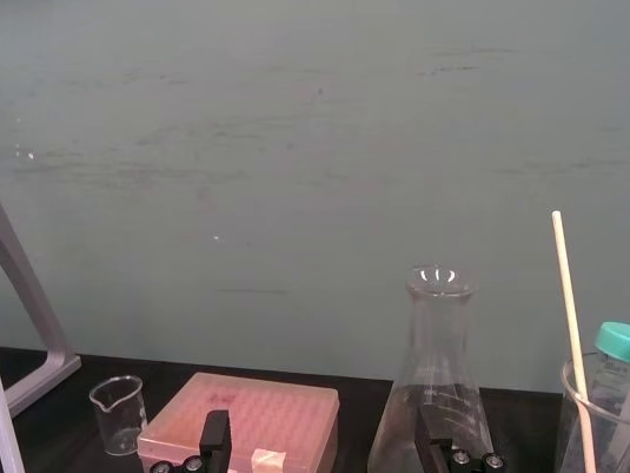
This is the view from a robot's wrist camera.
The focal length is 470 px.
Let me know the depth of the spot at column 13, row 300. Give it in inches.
33.3

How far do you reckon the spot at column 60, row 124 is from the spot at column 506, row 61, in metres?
0.652

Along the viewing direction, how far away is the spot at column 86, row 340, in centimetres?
83.8

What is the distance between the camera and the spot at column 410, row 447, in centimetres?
27.3

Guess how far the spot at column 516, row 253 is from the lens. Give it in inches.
24.7

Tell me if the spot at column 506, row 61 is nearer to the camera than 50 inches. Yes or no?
Yes.

